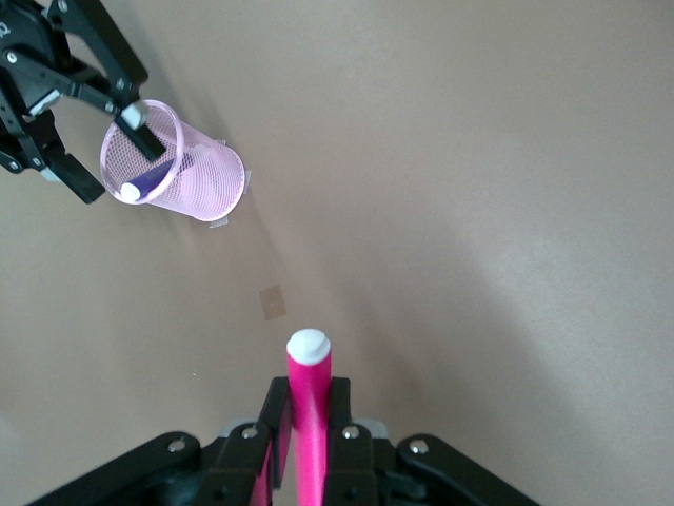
> What's the depth to pixel (126, 293)?
0.450 meters
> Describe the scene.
A black gripper at the bottom holds a bright pink marker-like object with a white end over a plain beige surface. At the upper left, another black gripper is by a pink mesh cup lying on its side, with a purple, white-ended object in it. A small tan square mark is visible on the surface between them.
> Need depth of pixel (469, 44) from the camera.
0.348 meters
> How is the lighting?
Soft and fairly dim, with blurry shadows.
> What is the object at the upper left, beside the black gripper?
It is a pale pink mesh cup lying on its side.
> Pixel (498, 146) — depth?
0.331 meters
> Estimate the distance between the camera and the magenta pen at pixel (308, 369).
0.137 meters
